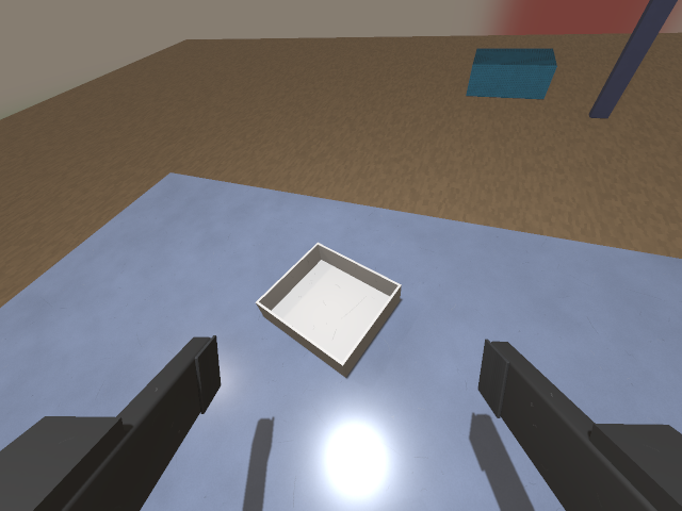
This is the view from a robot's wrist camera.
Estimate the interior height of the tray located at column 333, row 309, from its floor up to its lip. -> 0.020 m.
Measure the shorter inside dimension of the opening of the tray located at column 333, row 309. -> 0.069 m.
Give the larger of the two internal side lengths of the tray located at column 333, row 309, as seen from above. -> 0.078 m.
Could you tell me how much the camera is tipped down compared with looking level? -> 49 degrees.
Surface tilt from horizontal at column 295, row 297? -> 0 degrees.
